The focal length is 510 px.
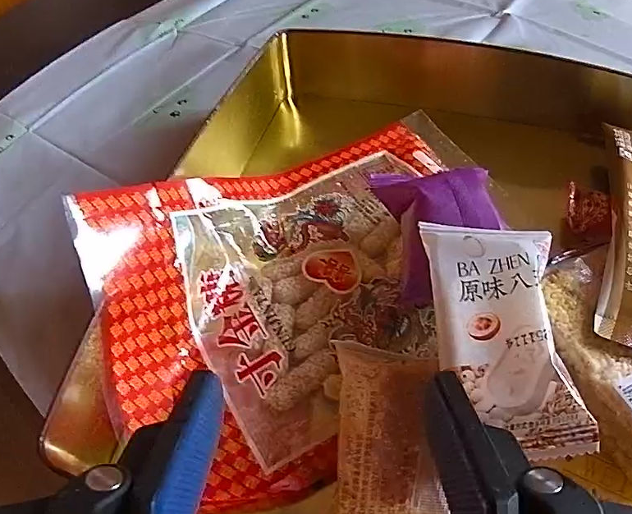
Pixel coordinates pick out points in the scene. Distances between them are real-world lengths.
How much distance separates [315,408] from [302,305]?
0.046 meters

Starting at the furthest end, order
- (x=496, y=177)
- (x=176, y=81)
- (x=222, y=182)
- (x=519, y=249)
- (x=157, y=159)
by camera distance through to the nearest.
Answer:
(x=176, y=81) → (x=157, y=159) → (x=496, y=177) → (x=222, y=182) → (x=519, y=249)

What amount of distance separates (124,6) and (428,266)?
19.25 inches

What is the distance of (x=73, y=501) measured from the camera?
0.068 metres

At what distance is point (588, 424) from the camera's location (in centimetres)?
13.2

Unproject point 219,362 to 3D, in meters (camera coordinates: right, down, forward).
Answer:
(-0.040, 0.043, 0.202)

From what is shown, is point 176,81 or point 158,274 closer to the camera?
point 158,274

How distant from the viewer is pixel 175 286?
0.658ft

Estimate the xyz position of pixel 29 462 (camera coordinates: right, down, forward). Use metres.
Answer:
(-0.470, 0.339, 0.684)

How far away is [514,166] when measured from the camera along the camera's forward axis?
0.908ft

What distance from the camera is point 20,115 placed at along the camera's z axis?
0.358 meters

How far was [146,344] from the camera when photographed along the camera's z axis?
18.9 centimetres

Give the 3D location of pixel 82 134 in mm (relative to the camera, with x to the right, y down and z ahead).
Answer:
(-169, -88, 329)

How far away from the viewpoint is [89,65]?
0.398 metres

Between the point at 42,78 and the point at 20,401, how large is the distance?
2.002ft

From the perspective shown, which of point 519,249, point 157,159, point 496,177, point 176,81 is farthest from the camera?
point 176,81

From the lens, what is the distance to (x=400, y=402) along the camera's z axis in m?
0.159

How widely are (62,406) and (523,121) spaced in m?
0.299

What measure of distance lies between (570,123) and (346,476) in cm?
25.9

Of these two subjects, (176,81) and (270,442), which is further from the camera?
(176,81)

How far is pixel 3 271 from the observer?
0.258 metres

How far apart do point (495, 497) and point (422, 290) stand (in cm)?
11.9

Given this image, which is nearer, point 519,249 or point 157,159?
point 519,249
